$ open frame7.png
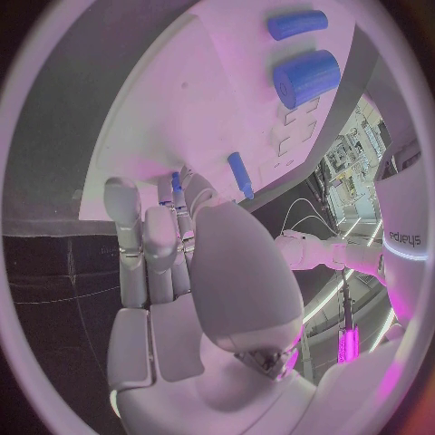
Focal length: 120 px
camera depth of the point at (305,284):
86.5 cm
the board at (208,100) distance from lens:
7.9 cm
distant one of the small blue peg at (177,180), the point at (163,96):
the small blue peg at (177,180)
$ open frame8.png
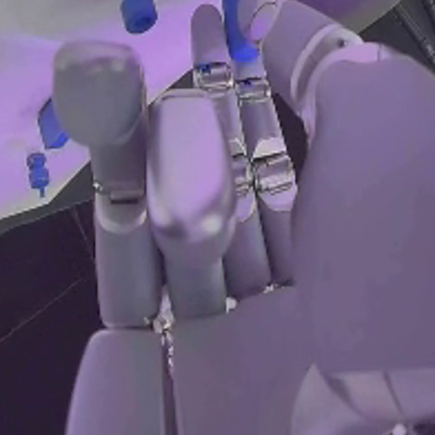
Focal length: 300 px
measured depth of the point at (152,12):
10.2 cm
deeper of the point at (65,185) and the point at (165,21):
the point at (65,185)
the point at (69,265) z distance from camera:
86.6 cm
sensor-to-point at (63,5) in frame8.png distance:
10.4 cm
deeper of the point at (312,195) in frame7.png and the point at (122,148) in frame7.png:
the point at (312,195) in frame7.png
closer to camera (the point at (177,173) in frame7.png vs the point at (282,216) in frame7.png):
the point at (177,173) in frame7.png
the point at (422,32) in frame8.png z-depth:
49.5 cm
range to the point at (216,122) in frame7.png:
10.1 cm
